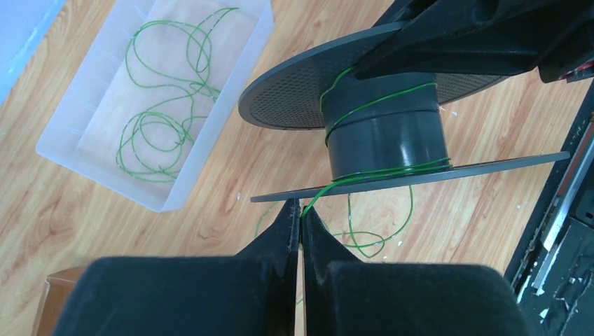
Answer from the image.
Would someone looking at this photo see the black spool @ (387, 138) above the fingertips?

Yep

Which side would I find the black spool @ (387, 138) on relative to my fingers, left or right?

Right

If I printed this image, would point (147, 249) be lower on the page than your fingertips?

Yep

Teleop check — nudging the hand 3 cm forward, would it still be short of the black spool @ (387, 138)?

Yep

